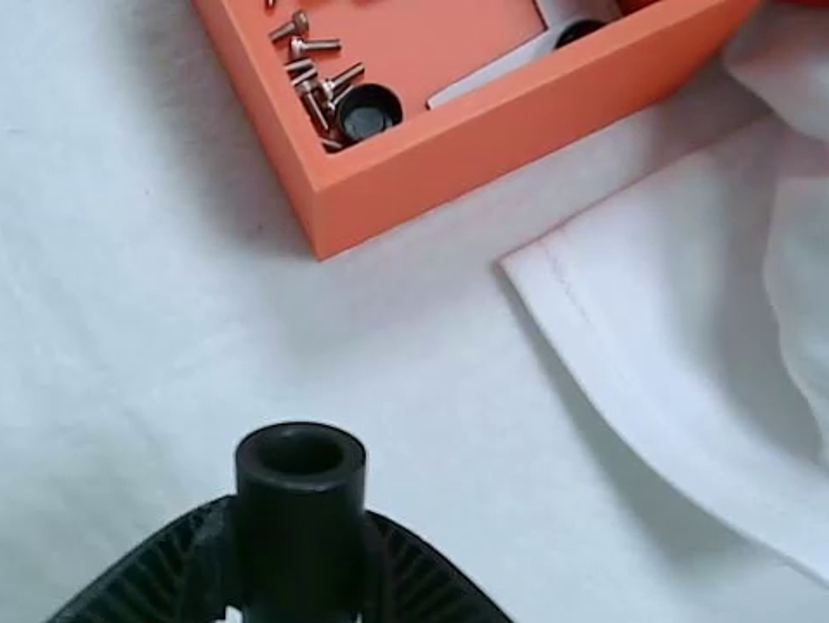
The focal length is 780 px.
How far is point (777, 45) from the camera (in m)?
0.172
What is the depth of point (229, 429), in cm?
19.3
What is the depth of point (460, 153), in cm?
16.2
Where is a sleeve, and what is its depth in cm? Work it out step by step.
Pixel: (299, 597)
Opposite edges: (238, 551), (366, 551)
Size in pixels = 366 − 238 = 128 px
Real size ≈ 2.1 cm
Distance = focal length × real size ÷ size in pixels = 780 × 2.1 ÷ 128 = 12.8 cm
